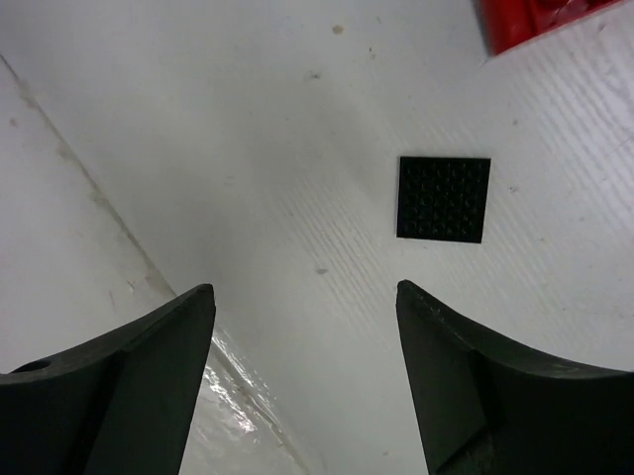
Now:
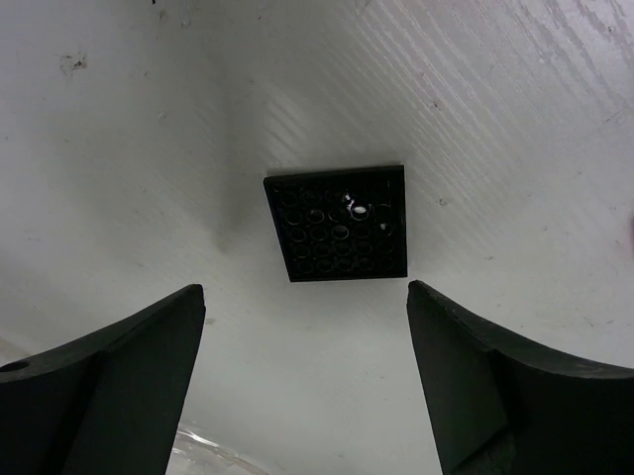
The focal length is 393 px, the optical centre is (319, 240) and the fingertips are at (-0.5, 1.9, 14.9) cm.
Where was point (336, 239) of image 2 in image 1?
[437, 206]
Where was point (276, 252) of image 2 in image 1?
[392, 213]
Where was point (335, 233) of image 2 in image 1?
[437, 201]
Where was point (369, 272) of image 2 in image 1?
[452, 237]
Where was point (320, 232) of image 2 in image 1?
[427, 199]
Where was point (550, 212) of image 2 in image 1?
[585, 206]
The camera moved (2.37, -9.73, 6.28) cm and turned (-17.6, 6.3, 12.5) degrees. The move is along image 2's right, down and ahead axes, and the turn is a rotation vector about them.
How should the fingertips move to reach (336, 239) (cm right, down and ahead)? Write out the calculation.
In image 1: (437, 206)
Lens distortion: small
With the camera's turn undone = (437, 206) rotated by (17.6, -6.3, -12.5) degrees = (375, 58)
Disparity in y = 58 - 239 = -181 px
Pixels from centre = 58 - 240 = -182 px
Depth = (focal length · move down - pixels from centre · move ahead) / disparity = (393 · (-9.73) - (-182) · 6.28) / (-181) = (-3823.89 - (-1142.96)) / (-181) = -2680.93 / (-181) = 14.8 cm
Right of the camera = (x - centre x) · depth / focal length = (336 - 319) · 14.8 / 393 = 0.6 cm
Down from the camera = (y - centre y) · depth / focal length = (239 - 240) · 14.8 / 393 = 0.0 cm
Offset = (right, down, depth) - fingertips = (0.6, 0.0, 14.8) - (-0.5, 1.9, 14.9) = (1.1, -1.9, -0.1) cm
If I closed now, would that point be between the fingertips? maybe
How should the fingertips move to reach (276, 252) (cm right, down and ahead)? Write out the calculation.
In image 1: (392, 213)
Lens distortion: small
With the camera's turn undone = (392, 213) rotated by (17.6, -6.3, -12.5) degrees = (330, 75)
Disparity in y = 75 - 252 = -177 px
Pixels from centre = 75 - 240 = -165 px
Depth = (focal length · move down - pixels from centre · move ahead) / disparity = (393 · (-9.73) - (-165) · 6.28) / (-177) = (-3823.89 - (-1036.2)) / (-177) = -2787.69 / (-177) = 15.7 cm
Right of the camera = (x - centre x) · depth / focal length = (276 - 319) · 15.7 / 393 = -1.7 cm
Down from the camera = (y - centre y) · depth / focal length = (252 - 240) · 15.7 / 393 = 0.5 cm
Offset = (right, down, depth) - fingertips = (-1.7, 0.5, 15.7) - (-0.5, 1.9, 14.9) = (-1.2, -1.4, 0.8) cm
If I closed now, would that point be between the fingertips? no
